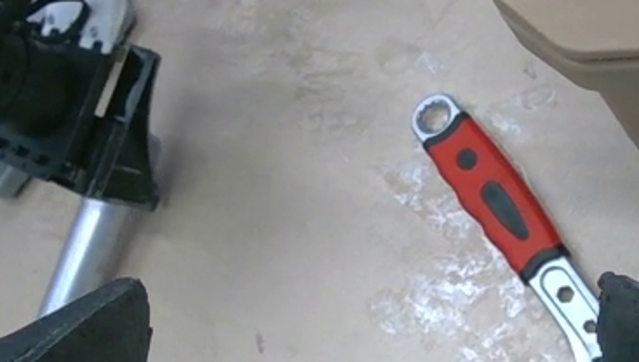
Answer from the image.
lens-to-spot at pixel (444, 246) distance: 438mm
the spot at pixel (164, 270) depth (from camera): 549mm
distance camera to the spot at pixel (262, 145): 539mm
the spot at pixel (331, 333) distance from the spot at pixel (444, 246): 88mm
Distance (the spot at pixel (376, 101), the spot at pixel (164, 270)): 195mm
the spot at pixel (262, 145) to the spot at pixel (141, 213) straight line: 111mm
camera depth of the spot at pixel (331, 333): 459mm
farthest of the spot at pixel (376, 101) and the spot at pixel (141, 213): The spot at pixel (141, 213)
